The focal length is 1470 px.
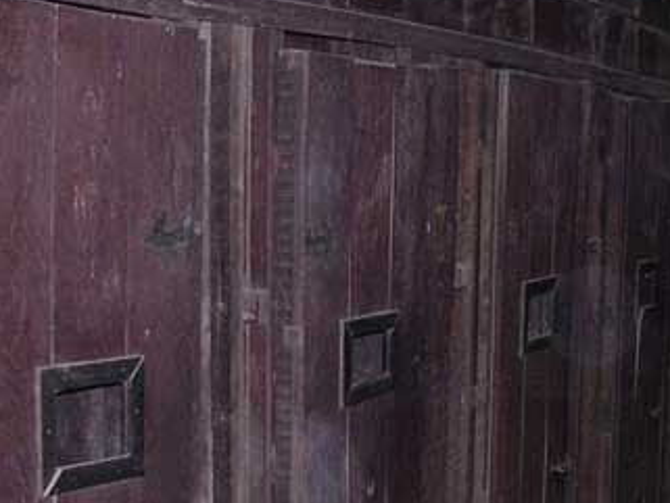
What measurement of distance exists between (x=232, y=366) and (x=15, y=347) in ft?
2.21

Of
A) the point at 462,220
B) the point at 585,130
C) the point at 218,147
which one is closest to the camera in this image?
the point at 218,147

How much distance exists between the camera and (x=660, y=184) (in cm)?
574

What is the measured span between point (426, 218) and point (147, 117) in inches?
48.8

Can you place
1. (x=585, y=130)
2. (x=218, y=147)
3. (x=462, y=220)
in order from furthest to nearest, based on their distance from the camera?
1. (x=585, y=130)
2. (x=462, y=220)
3. (x=218, y=147)

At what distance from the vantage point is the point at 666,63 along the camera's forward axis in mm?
5863

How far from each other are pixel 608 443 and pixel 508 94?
1.57m

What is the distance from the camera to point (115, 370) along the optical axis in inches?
105

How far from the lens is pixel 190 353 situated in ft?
9.55

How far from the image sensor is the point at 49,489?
2.51 meters

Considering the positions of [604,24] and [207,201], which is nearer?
[207,201]

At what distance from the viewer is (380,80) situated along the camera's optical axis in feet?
11.7

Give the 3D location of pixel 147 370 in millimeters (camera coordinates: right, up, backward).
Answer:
(-347, -221, -2766)

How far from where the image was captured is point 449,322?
4027mm

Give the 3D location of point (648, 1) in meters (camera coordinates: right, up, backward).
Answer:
(1.19, 0.96, -5.59)

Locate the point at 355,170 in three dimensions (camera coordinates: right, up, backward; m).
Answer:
(0.05, 0.19, -3.47)

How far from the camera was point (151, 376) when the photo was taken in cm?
278

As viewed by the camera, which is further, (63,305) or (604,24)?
(604,24)

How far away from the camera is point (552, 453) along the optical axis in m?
4.81

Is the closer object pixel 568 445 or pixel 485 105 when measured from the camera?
pixel 485 105

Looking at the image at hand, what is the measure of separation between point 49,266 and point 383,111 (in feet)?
4.17

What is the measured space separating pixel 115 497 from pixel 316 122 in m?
1.00

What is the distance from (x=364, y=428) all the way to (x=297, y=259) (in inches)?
22.0
